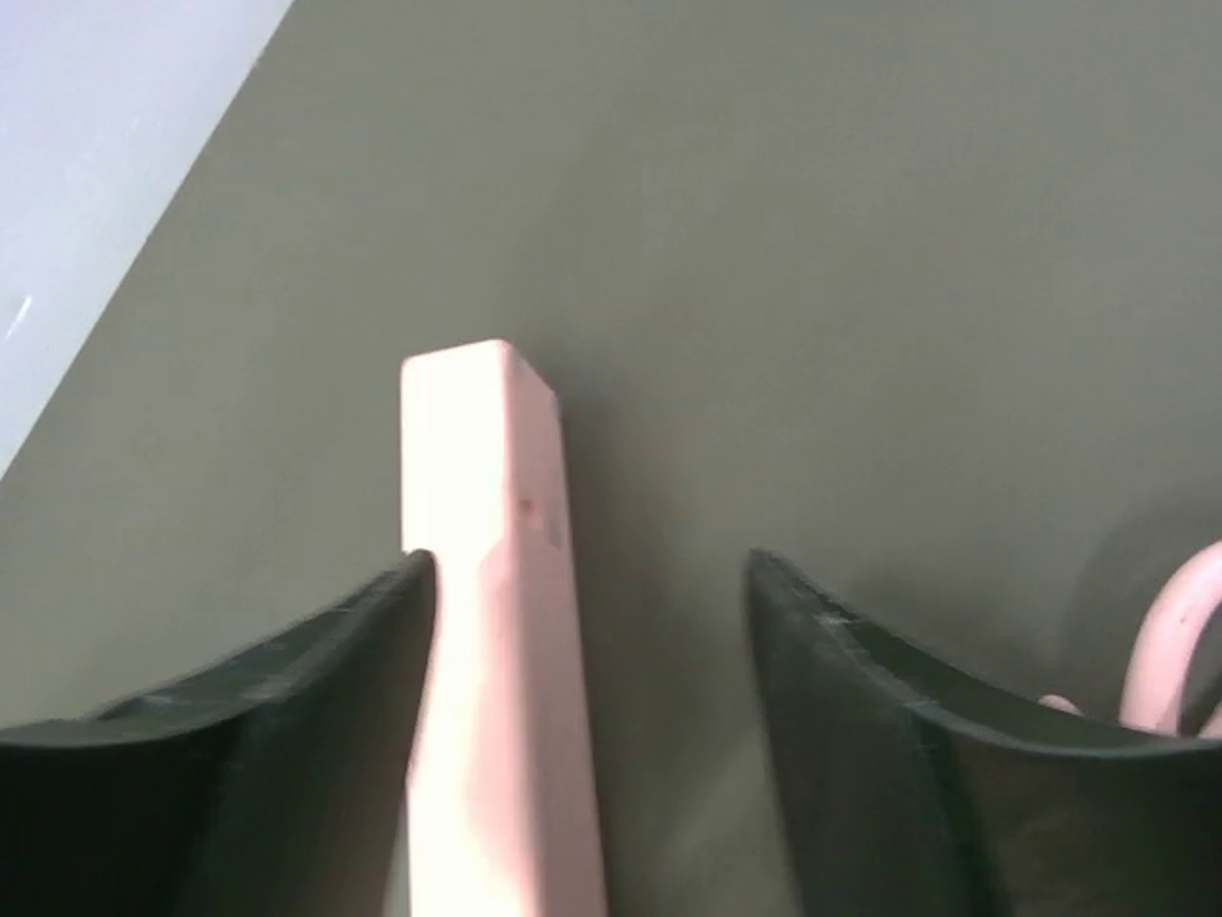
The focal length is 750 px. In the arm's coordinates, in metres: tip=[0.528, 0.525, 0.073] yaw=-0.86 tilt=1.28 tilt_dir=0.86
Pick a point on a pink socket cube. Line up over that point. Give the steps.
Pink socket cube: pixel (503, 810)
Spot straight below the gripper: (670, 601)
Error right in the image ≈ -0.018 m
Error up in the image ≈ -0.045 m
Image right, in the arm's axes = (cos(yaw), sin(yaw)) = (cos(-0.86), sin(-0.86)) = (0.652, -0.758)
Image up, in the arm's axes = (-sin(yaw), cos(yaw)) = (0.758, 0.652)
Move = error right * image right + error up * image up = -0.018 * (0.652, -0.758) + (-0.045) * (0.758, 0.652) = (-0.046, -0.016) m
New position = tip + move = (0.528, 0.525) + (-0.046, -0.016) = (0.482, 0.509) m
Length of the move = sqrt((-0.046)^2 + (-0.016)^2) = 0.049 m
Lined up to begin with (within 0.02 m)? 0.049 >= 0.02, so no
